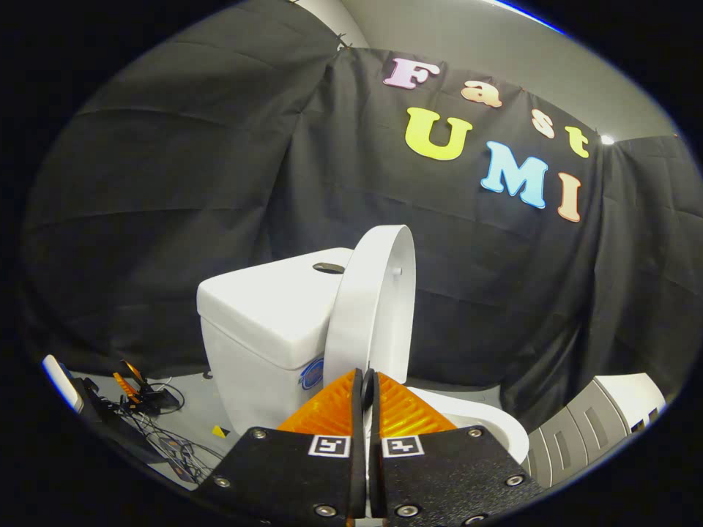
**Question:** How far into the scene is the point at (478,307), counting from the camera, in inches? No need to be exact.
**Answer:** From the viewpoint of this photo, the point at (478,307) is 37 in away.

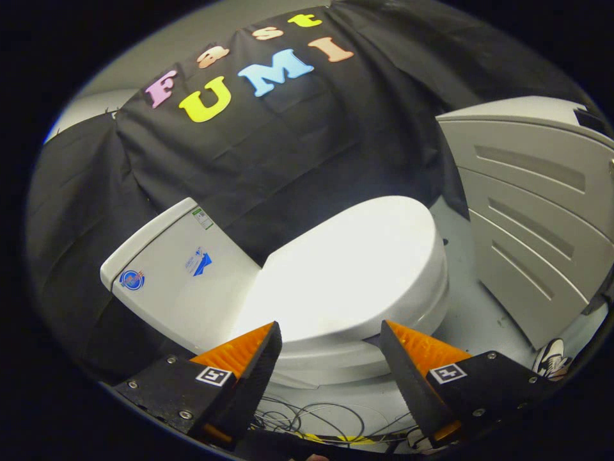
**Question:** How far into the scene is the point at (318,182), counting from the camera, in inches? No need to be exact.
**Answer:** From the viewpoint of this photo, the point at (318,182) is 40 in away.

